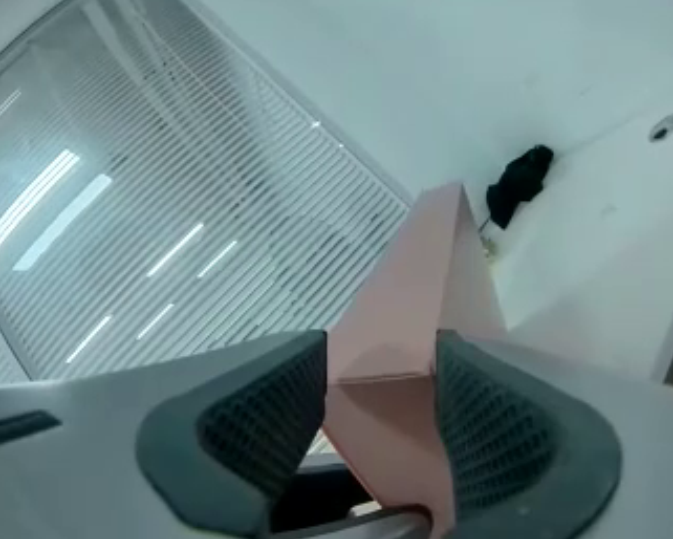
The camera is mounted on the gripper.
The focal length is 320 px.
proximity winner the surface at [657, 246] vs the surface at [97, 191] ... the surface at [657, 246]
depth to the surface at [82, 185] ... 30 inches
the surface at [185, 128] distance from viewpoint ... 32 inches
